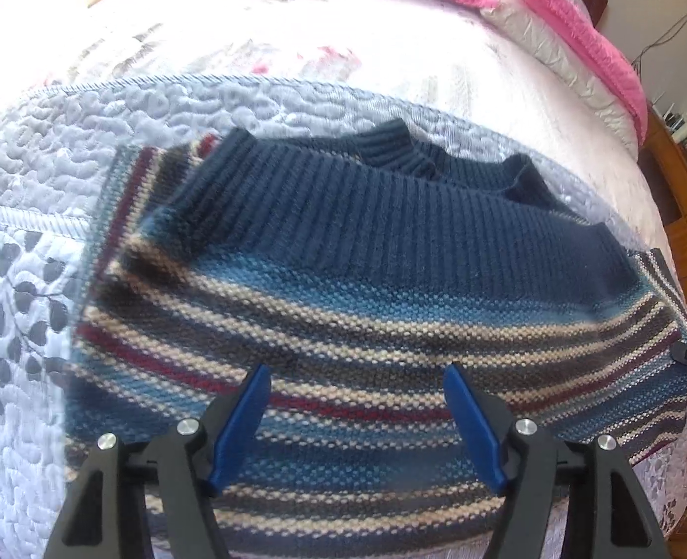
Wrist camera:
Depth-wise, which is further back, the spot at pixel (490, 374) or the spot at pixel (452, 238)?
The spot at pixel (452, 238).

What's the range from the camera to the spot at pixel (301, 499)?
119 mm.

What depth does the camera see the spot at pixel (434, 218) at?
197 mm.

Give me the range from the camera to the spot at pixel (467, 50).
307 mm.

Along the viewing direction, how far away is the spot at pixel (234, 492)?
113 mm.

Tell me the distance from the viewpoint to the spot at pixel (596, 382).
174 mm.

how far is the spot at pixel (452, 238) from the spot at pixel (301, 499) in real life
182 mm.

